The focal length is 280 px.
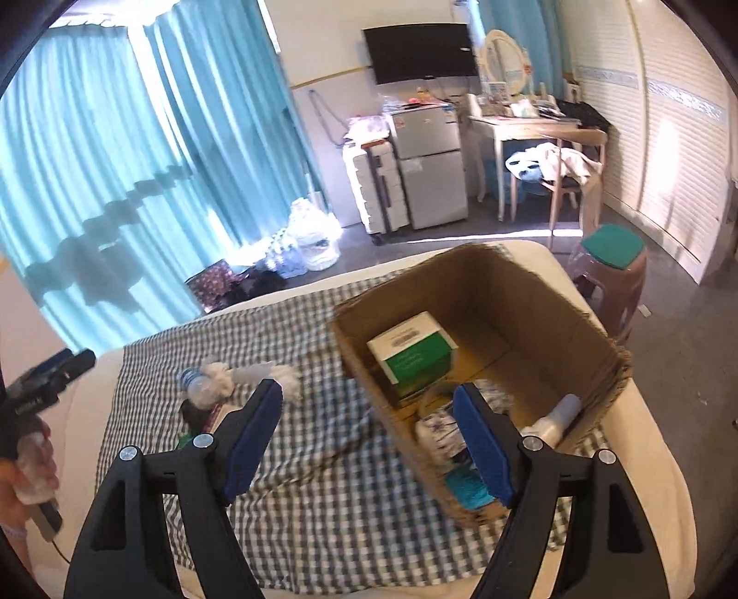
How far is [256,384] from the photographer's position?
1.595ft

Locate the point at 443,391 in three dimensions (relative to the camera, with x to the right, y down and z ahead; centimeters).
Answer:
(10.2, 11.2, 37.0)

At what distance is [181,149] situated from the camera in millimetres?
1543

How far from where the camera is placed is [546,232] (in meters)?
1.512

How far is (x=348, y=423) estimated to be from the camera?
15.54 inches

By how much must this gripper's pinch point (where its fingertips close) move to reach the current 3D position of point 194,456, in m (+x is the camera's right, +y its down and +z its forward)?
(-0.051, 0.005, -0.067)

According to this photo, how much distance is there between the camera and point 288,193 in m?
2.003

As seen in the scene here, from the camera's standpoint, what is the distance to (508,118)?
1.334 metres

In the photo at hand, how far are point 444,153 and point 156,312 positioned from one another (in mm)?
1871

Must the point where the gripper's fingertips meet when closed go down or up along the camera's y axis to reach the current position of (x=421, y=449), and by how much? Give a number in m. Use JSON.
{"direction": "down", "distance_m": 0.129}

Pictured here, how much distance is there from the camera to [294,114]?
5.147 ft

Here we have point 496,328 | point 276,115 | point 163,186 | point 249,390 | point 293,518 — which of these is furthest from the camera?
point 276,115

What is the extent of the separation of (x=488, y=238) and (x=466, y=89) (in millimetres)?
1129

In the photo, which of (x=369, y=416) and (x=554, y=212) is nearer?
(x=369, y=416)

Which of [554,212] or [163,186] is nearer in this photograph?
[554,212]

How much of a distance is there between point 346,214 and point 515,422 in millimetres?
2010

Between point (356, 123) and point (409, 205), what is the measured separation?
2.073 feet

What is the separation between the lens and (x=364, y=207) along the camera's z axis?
1.686m

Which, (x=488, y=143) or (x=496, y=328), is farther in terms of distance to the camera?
(x=488, y=143)

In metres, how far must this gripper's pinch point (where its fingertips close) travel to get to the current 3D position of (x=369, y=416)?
0.284

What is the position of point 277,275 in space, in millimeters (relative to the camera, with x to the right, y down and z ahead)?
(-599, -225, 1806)

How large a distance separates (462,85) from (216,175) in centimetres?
194.4

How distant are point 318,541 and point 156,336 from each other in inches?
27.45

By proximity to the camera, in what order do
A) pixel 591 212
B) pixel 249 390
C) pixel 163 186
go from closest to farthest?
pixel 249 390
pixel 591 212
pixel 163 186

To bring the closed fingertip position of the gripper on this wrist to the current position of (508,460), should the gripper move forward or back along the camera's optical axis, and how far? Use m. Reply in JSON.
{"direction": "back", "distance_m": 0.064}

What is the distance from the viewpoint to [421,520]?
0.900 ft

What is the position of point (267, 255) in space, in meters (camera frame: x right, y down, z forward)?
(-0.659, -0.355, 1.758)
